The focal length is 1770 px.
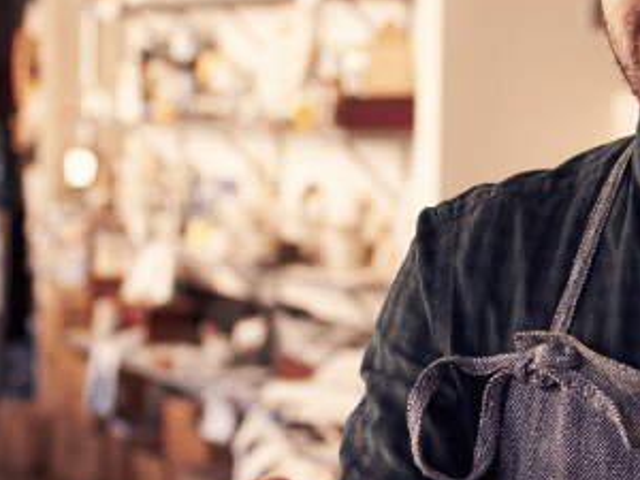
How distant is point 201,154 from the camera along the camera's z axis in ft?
27.1

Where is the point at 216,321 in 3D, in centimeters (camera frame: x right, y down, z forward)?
(-45, 36, 791)

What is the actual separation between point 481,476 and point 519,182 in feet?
1.12

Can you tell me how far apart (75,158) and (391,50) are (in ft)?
6.84

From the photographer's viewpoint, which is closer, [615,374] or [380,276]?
[615,374]

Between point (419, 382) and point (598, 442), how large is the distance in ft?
0.60

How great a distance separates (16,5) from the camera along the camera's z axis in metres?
10.7

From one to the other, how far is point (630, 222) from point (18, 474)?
6.87m

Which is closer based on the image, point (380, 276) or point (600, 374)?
point (600, 374)

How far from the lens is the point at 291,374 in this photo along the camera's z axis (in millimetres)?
6496

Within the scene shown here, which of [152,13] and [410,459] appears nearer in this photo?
[410,459]

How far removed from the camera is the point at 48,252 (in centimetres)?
833

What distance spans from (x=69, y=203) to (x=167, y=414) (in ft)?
5.29

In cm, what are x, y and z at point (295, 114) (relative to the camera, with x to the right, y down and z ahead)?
(-8, -44, 633)

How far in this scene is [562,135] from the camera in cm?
524

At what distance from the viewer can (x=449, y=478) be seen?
66.1 inches

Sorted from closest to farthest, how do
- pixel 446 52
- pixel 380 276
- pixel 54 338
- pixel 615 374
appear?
pixel 615 374 < pixel 446 52 < pixel 380 276 < pixel 54 338

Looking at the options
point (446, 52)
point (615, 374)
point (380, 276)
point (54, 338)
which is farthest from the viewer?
point (54, 338)

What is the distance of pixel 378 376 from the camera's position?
1793 millimetres

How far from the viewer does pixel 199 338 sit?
7.73m

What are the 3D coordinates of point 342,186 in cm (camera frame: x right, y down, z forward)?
(9, -20, 683)

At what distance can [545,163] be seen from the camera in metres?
5.26

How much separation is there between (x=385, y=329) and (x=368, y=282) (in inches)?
169
